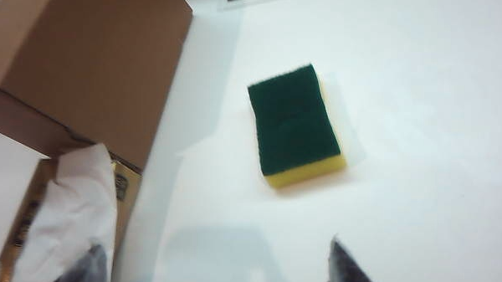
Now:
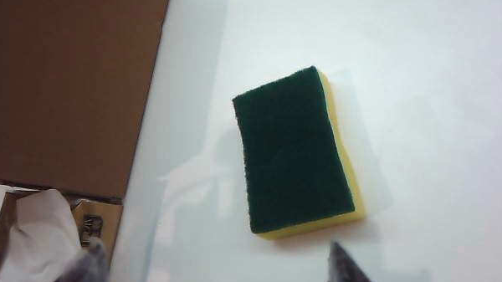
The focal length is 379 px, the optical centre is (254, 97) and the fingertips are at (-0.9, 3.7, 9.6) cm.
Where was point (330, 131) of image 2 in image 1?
[322, 106]
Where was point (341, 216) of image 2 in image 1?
[330, 160]
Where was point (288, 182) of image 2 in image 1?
[291, 140]
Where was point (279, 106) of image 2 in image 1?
[284, 91]
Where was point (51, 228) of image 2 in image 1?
[89, 180]
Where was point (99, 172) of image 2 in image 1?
[129, 143]
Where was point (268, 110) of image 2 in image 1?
[275, 93]
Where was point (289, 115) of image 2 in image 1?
[292, 97]
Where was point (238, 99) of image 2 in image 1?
[252, 88]
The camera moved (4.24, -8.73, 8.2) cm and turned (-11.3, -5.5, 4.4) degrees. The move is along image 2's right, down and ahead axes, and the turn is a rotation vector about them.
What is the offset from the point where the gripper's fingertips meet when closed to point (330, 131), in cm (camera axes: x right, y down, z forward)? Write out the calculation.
Same point in image 1: (322, 106)
Lens distortion: small
With the camera's turn undone = (322, 106) rotated by (11.3, 5.5, -4.4) degrees = (359, 23)
Disparity in y = 23 − 131 = -108 px
Pixels from centre = 23 − 97 = -74 px
Depth = (focal length × move down − pixels from centre × move ahead) ÷ disparity = (379 × (-8.73) − (-74) × 8.2) ÷ (-108) = (-3308.67 − (-606.8)) ÷ (-108) = -2701.87 ÷ (-108) = 25.0 cm
Right of the camera = (x − centre x) × depth ÷ focal length = (330 − 254) × 25.0 ÷ 379 = 5.0 cm
Down from the camera = (y − centre y) × depth ÷ focal length = (131 − 97) × 25.0 ÷ 379 = 2.2 cm
From the fingertips = (right, down, depth) − fingertips = (5.0, 2.2, 25.0) − (-0.9, 3.7, 9.6) = (5.9, -1.5, 15.4) cm
Between the fingers? no
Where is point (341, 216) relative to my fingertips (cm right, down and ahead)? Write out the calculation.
Same point in image 1: (330, 160)
Lens distortion: small
With the camera's turn undone = (330, 160) rotated by (11.3, 5.5, -4.4) degrees = (369, 78)
Disparity in y = 78 − 216 = -138 px
Pixels from centre = 78 − 97 = -19 px
Depth = (focal length × move down − pixels from centre × move ahead) ÷ disparity = (379 × (-8.73) − (-19) × 8.2) ÷ (-138) = (-3308.67 − (-155.8)) ÷ (-138) = -3152.87 ÷ (-138) = 22.8 cm
Right of the camera = (x − centre x) × depth ÷ focal length = (341 − 254) × 22.8 ÷ 379 = 5.2 cm
Down from the camera = (y − centre y) × depth ÷ focal length = (216 − 97) × 22.8 ÷ 379 = 7.2 cm
From the fingertips = (right, down, depth) − fingertips = (5.2, 7.2, 22.8) − (-0.9, 3.7, 9.6) = (6.1, 3.5, 13.2) cm
Between the fingers? no
